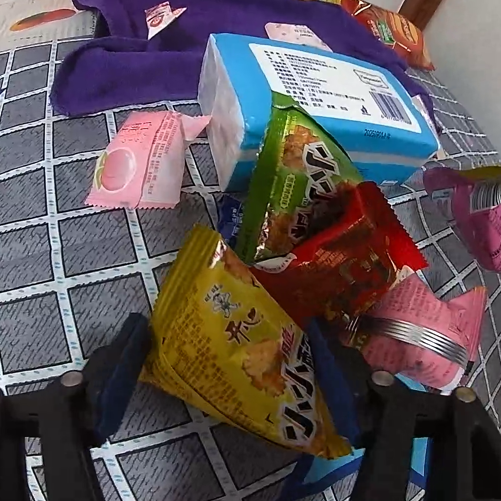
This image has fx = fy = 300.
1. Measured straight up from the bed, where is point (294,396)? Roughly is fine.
4 cm
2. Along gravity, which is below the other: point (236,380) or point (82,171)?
point (82,171)
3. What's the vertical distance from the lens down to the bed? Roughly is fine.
14 cm
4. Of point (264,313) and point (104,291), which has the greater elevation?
point (264,313)
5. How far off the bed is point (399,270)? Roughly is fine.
5 cm
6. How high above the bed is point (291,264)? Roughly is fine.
3 cm
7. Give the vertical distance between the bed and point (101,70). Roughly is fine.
3 cm
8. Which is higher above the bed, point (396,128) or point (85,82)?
point (396,128)
